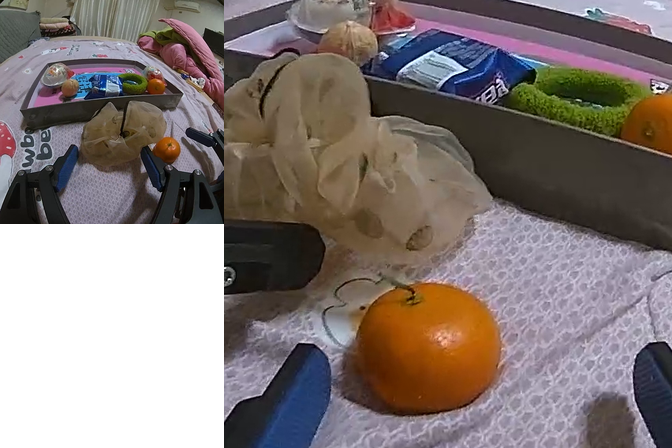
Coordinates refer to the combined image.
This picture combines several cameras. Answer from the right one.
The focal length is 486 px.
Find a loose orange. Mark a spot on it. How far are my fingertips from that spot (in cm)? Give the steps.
Where the fingertips would meet: at (488, 354), depth ~ 12.9 cm
Loose orange: at (428, 348), depth ~ 11.2 cm
Forward = object depth - fingertip depth = 11.2 - 12.9 = -1.7 cm
Right of the fingertips ~ -1.4 cm
Down from the fingertips ~ -0.6 cm
Total distance = sqrt(forward**2 + right**2 + down**2) = sqrt((-1.7)**2 + (-1.4)**2 + (-0.6)**2) = 2.3 cm
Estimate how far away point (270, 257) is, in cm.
11.5
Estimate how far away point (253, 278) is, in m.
0.110
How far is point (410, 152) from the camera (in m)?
0.139
